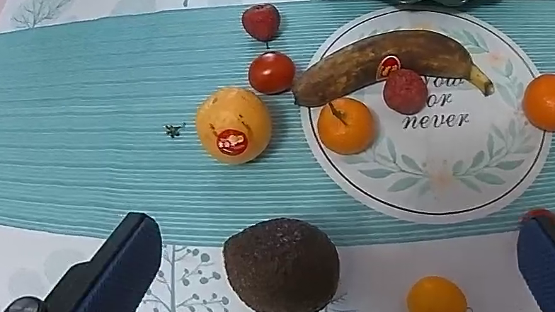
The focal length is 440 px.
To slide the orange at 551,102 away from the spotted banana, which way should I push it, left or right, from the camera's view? right
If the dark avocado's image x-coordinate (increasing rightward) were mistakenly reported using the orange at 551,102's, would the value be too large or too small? too large
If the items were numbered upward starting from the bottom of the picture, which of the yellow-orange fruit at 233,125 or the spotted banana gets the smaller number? the yellow-orange fruit
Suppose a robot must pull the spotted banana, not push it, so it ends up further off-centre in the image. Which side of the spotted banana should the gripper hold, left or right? right
